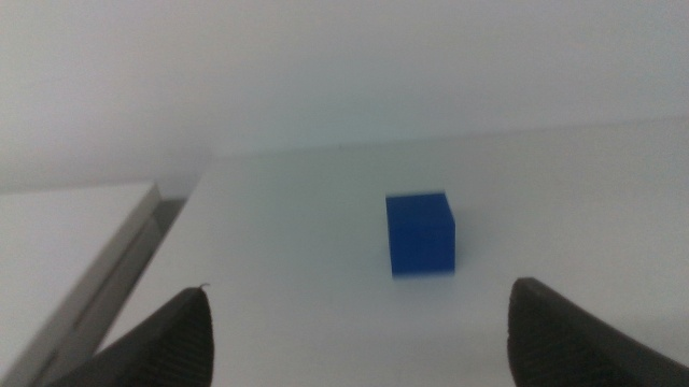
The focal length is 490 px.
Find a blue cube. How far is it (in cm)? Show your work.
Location: (419, 232)
Opposite edges: (418, 192), (425, 274)
Apparent size = √((425 - 418)² + (274 - 192)²) = 82 px
Physical size ≈ 6.7 cm
Distance = focal length × physical size / apparent size = 490 × 6.7 / 82 = 40.0 cm
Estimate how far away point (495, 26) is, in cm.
55.9
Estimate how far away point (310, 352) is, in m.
0.344
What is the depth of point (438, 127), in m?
0.620
